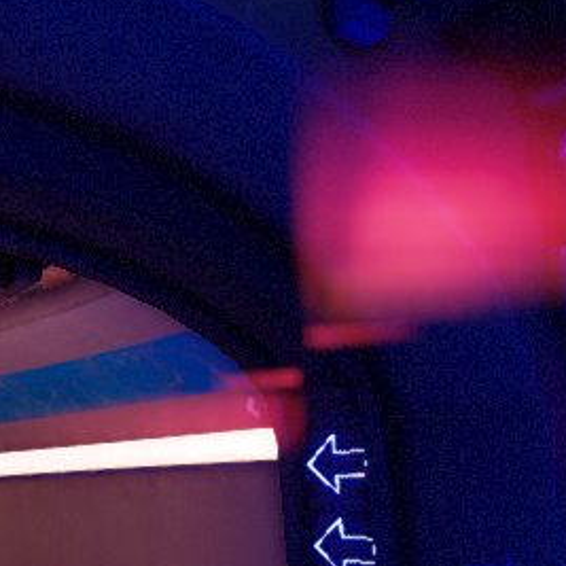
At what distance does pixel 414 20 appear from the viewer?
8.23 m

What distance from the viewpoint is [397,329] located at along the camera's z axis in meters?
9.70

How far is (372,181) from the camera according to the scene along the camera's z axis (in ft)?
26.2

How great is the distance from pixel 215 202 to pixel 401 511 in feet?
17.7

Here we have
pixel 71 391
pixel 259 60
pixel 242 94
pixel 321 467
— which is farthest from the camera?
pixel 71 391

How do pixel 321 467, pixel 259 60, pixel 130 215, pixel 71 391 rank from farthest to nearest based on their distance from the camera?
pixel 71 391, pixel 321 467, pixel 130 215, pixel 259 60

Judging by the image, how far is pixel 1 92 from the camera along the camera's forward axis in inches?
288

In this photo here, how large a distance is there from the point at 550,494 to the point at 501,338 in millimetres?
2103

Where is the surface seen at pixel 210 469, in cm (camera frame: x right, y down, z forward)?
(-155, 410, 1439)

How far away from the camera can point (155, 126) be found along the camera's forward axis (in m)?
7.91

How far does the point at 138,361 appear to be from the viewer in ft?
47.0

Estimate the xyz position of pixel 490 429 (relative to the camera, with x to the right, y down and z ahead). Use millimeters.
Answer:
(2866, 2039, 9066)

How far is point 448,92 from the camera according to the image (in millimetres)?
8406

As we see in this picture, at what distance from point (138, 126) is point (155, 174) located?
0.70m

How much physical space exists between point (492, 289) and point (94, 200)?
4.87m

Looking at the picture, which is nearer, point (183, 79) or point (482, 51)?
point (183, 79)

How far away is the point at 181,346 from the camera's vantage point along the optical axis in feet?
43.2

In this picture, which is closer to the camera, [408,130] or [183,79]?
[183,79]

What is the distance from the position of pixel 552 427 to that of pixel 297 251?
412 centimetres

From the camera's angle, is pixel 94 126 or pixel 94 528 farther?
pixel 94 528

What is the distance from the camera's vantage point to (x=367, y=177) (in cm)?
793

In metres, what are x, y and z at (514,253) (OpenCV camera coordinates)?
(2.97, -0.34, 8.70)

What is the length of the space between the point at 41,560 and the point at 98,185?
1398 cm
